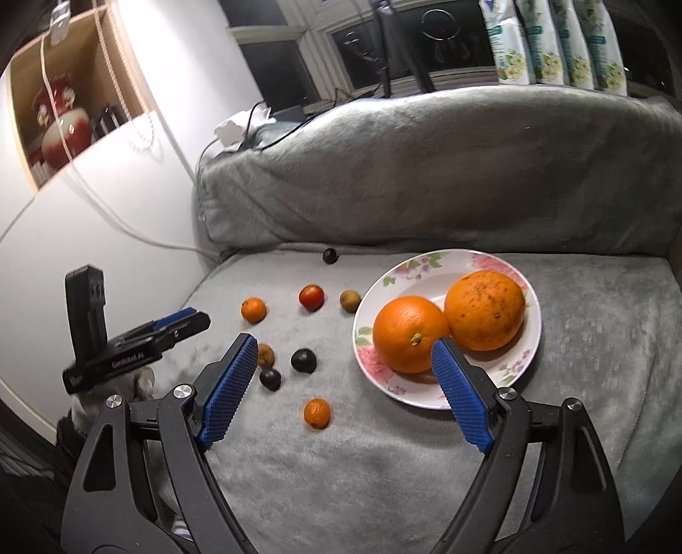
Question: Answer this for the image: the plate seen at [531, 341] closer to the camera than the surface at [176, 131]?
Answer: yes

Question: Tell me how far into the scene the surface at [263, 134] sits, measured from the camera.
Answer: 35.1 centimetres

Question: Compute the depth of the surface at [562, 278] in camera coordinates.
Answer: 21.9 centimetres

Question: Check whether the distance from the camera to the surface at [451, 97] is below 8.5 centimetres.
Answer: no

